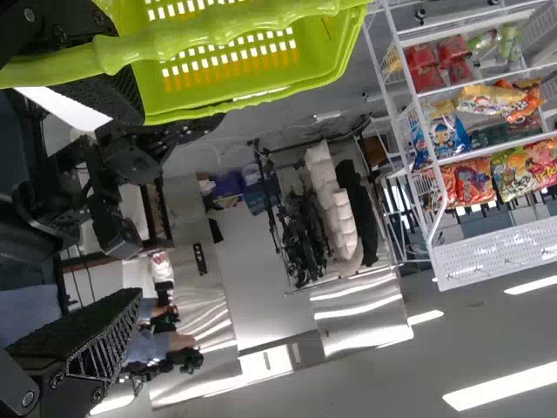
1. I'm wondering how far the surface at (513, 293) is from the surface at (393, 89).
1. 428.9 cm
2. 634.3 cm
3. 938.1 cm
1
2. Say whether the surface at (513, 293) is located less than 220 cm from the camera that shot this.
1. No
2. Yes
1
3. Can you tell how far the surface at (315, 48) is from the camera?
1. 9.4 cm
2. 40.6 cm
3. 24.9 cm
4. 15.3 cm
2
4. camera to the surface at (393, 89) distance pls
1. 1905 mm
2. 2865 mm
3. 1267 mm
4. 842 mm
2
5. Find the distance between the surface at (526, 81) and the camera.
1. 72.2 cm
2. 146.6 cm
2
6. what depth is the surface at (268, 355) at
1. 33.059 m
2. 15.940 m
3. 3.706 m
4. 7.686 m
3
